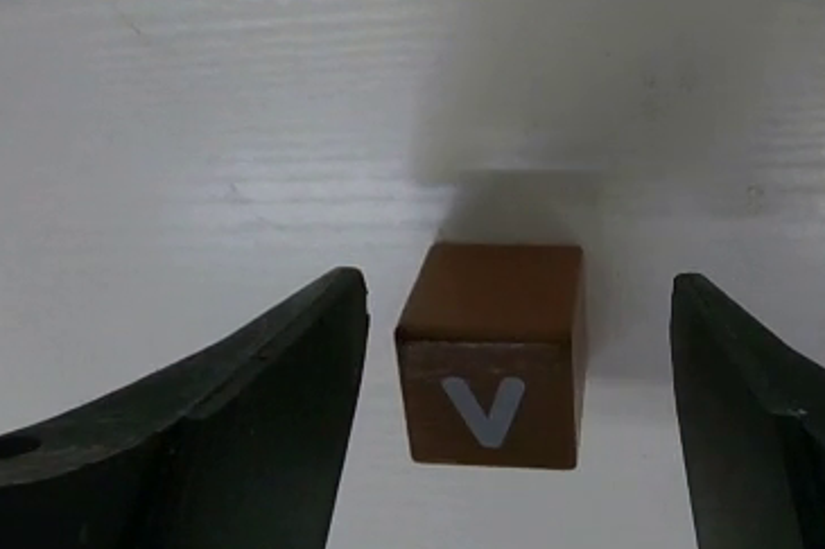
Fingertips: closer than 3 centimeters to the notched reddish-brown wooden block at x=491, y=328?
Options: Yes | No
Yes
